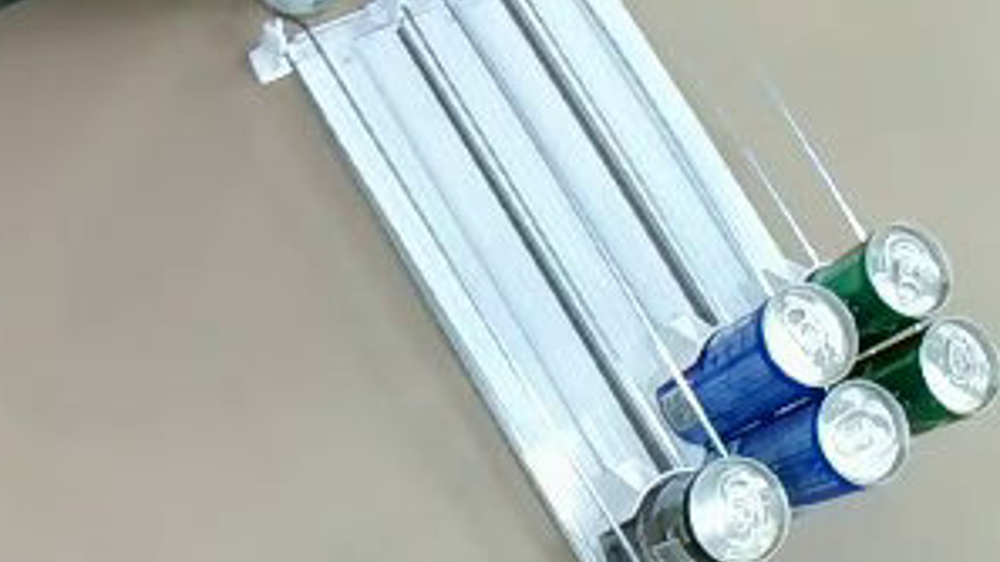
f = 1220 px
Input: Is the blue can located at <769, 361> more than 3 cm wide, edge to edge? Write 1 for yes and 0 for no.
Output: 1
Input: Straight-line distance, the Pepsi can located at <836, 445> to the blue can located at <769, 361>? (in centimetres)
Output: Approx. 5.1 cm.
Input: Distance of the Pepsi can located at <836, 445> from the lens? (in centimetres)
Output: Approx. 56.6 cm.
